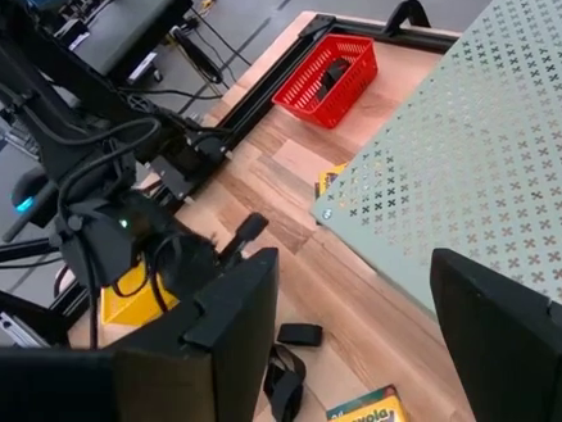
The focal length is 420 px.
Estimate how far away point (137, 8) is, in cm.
114.3
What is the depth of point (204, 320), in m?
0.066
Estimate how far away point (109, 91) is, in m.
0.600
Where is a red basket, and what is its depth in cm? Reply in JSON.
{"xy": [320, 112], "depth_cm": 61.0}
